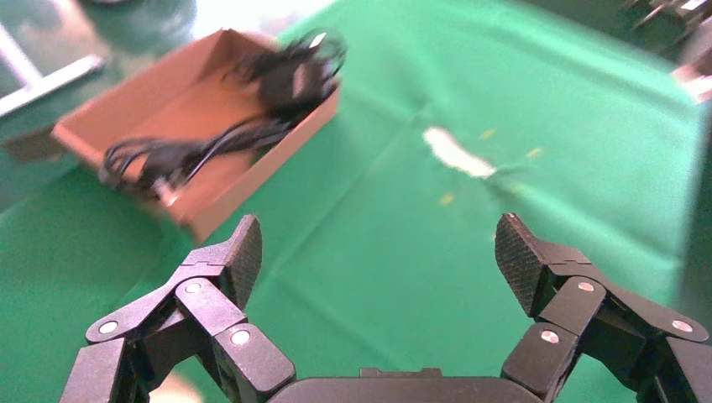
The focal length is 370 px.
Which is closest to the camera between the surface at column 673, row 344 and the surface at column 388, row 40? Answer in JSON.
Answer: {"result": "surface at column 673, row 344"}
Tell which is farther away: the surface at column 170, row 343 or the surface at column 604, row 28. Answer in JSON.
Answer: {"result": "surface at column 604, row 28"}
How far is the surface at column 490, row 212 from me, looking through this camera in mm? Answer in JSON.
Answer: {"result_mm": 397}
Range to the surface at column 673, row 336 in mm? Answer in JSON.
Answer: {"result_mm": 88}
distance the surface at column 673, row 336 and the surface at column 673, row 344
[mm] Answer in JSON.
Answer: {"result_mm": 5}
